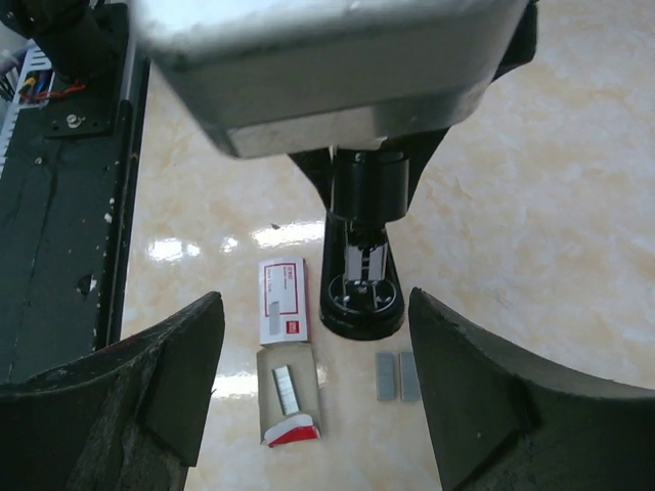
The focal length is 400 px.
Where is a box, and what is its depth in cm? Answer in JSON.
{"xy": [282, 283], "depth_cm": 32.2}
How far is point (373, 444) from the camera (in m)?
0.288
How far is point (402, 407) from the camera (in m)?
0.297
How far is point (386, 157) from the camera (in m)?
0.136
